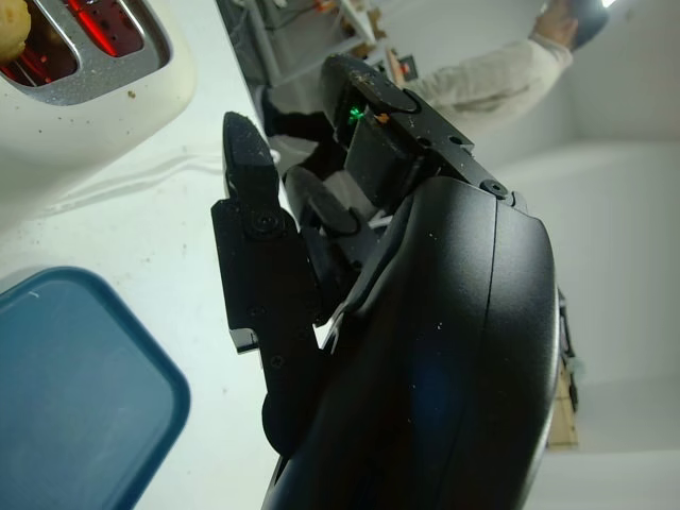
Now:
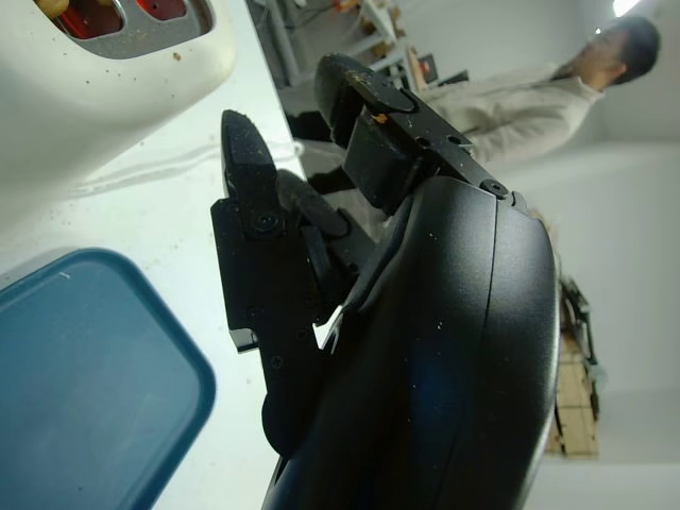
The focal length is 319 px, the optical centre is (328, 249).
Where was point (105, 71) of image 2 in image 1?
[58, 119]
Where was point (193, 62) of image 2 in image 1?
[149, 97]
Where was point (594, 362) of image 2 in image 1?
[572, 355]
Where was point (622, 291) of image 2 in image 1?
[597, 286]
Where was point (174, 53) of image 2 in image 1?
[129, 91]
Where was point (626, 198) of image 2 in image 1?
[599, 195]
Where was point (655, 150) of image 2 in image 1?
[626, 149]
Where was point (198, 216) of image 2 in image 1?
[170, 228]
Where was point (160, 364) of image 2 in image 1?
[134, 378]
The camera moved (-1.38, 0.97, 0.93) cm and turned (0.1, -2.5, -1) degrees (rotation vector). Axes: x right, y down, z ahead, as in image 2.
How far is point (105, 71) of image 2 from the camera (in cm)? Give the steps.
In image 1: (58, 119)
Lens distortion: small
With the camera's turn undone = (58, 119) rotated by (-0.1, 2.5, 1) degrees = (83, 120)
Parallax in y = 120 - 71 = 49 px
Pixels from centre = 120 - 249 = -129 px
Depth = (focal length * move down - pixels from centre * move ahead) / parallax = (319 * 0.97 - (-129) * 0.93) / 49 = (309.43 - (-119.97)) / 49 = 429.4 / 49 = 8.8 cm
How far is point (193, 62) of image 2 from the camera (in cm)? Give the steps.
In image 1: (149, 97)
Lens distortion: small
With the camera's turn undone = (149, 97) rotated by (-0.1, 2.5, 1) degrees = (170, 98)
Parallax in y = 98 - 62 = 36 px
Pixels from centre = 98 - 249 = -151 px
Depth = (focal length * move down - pixels from centre * move ahead) / parallax = (319 * 0.97 - (-151) * 0.93) / 36 = (309.43 - (-140.43)) / 36 = 449.86 / 36 = 12.5 cm
